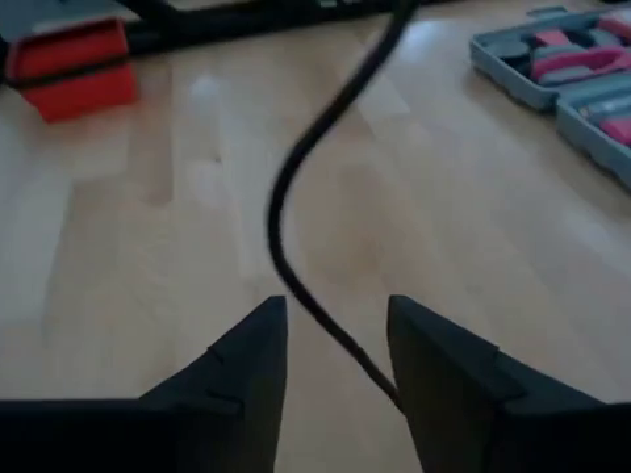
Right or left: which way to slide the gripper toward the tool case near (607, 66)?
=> Right.
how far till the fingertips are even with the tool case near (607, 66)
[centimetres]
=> 31.2 centimetres.
